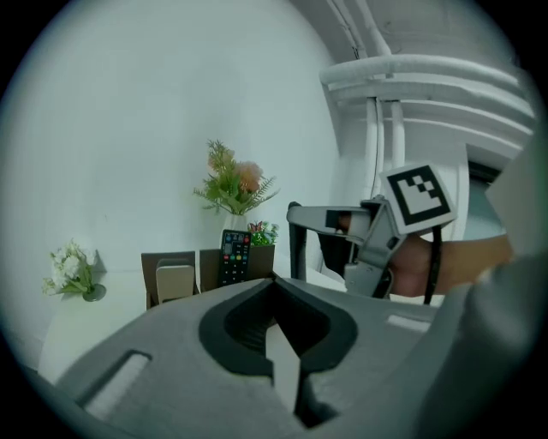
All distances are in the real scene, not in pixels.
Prompt: So how far is point 205,106 from point 228,181?
Response: ~0.278 m

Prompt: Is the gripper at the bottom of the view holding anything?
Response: No, the gripper at the bottom doesn't appear to be holding anything.

Prompt: Say how far the container at pixel 174,277 is from point 163,145.
Response: ~0.341 m

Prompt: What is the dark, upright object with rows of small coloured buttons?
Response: A remote control

Prompt: Let me check the distance from point 378,254 to point 318,265.
Response: ~1.228 m

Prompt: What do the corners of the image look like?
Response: Dark, with a rounded fisheye border

Prompt: For this image, is the camera closer to point 205,106 or not, when compared with the container at pixel 174,277? True or false?
Response: false

